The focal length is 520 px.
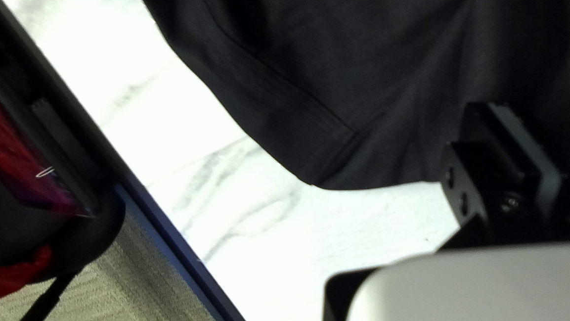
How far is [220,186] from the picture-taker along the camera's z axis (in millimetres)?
273

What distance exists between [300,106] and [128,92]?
3.55 inches

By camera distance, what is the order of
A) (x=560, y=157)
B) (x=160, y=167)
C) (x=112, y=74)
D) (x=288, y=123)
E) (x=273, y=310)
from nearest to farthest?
(x=560, y=157) → (x=288, y=123) → (x=112, y=74) → (x=160, y=167) → (x=273, y=310)

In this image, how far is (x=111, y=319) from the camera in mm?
1801

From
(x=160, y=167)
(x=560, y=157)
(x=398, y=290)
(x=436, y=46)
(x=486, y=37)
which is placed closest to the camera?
(x=398, y=290)

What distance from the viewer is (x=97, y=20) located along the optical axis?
0.241 m

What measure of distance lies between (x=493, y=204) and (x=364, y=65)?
0.110m

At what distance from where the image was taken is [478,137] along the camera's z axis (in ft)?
0.474

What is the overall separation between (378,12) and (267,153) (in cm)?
8.1

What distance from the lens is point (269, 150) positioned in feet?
0.787

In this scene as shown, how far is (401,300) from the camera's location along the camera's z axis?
0.075m

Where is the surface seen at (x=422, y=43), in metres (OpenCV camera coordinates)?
(0.054, -0.046, 0.204)

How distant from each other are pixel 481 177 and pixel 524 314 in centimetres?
6.4

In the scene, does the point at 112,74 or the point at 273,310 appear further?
the point at 273,310

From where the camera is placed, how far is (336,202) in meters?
0.261

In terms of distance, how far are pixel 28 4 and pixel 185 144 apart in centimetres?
10.0

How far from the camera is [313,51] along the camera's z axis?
0.710ft

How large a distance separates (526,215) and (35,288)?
2.005m

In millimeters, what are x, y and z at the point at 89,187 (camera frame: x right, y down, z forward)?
(-108, 15, 288)

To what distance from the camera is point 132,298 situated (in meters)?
1.716

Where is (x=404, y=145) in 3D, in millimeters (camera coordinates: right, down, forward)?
(52, -7, 227)

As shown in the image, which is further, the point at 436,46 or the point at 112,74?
the point at 112,74

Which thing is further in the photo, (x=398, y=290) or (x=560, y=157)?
(x=560, y=157)
